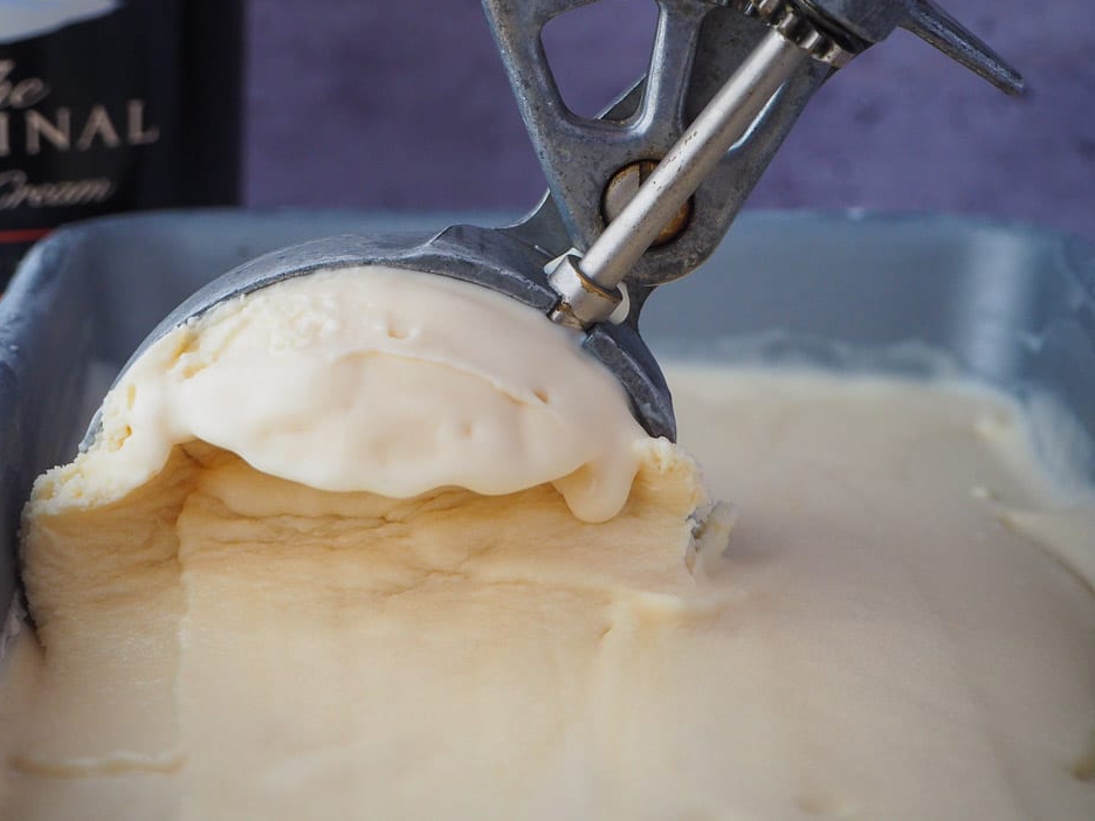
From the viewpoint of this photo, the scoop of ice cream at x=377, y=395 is 24.1 cm away.
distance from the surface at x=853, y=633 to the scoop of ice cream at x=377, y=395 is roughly 5.8 cm
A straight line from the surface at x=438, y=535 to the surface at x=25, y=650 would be 4.4 cm long.
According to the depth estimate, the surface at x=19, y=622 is 25.0 cm from the camera.
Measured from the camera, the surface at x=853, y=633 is 25.4 cm away.
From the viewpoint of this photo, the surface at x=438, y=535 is 25.1 cm away.
